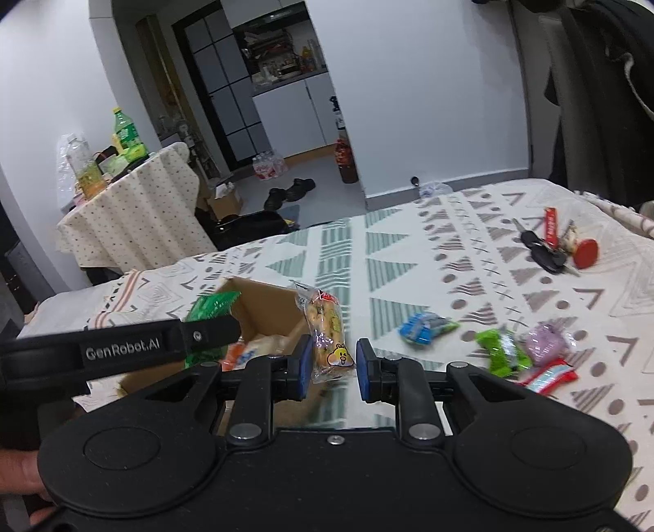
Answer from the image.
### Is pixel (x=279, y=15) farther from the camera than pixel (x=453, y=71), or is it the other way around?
Pixel (x=279, y=15).

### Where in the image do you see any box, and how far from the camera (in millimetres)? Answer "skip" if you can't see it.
(x=266, y=303), 352 millimetres

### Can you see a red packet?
yes

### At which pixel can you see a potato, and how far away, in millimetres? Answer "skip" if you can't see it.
skip

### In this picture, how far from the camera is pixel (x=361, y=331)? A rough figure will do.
360 millimetres, roughly.

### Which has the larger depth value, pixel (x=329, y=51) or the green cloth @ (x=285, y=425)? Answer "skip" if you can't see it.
skip

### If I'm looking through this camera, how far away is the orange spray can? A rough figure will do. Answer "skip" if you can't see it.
skip

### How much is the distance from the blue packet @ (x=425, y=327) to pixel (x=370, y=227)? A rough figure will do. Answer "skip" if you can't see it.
276 millimetres or so.

